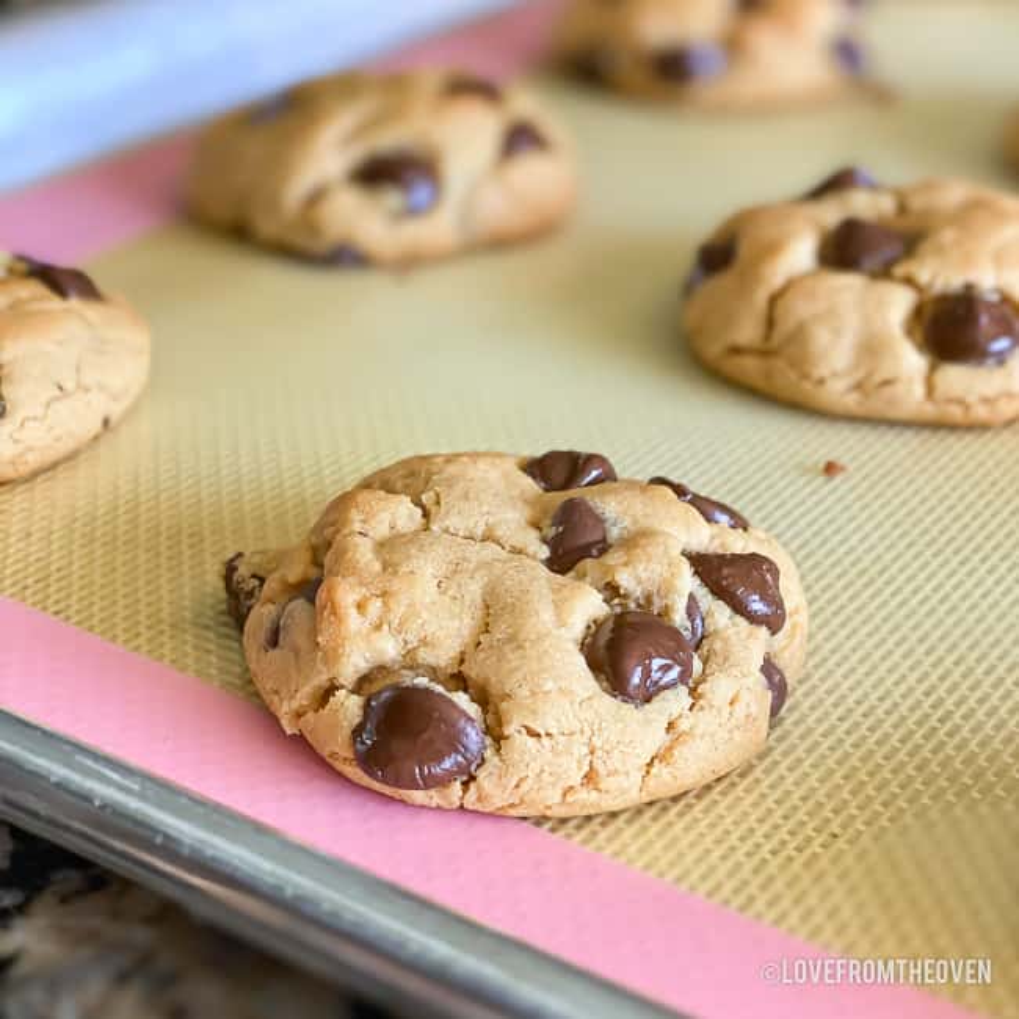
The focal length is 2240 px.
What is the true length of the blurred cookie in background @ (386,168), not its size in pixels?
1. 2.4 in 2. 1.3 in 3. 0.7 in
1. 2.4 in
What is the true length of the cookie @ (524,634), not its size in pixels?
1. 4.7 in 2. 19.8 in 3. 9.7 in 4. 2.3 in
4. 2.3 in
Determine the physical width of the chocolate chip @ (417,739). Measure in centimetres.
1.3 cm
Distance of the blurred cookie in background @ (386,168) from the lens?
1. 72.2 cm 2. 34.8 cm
2. 34.8 cm
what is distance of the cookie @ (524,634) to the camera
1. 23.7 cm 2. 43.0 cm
1. 23.7 cm
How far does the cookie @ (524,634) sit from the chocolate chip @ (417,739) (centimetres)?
1.7 cm
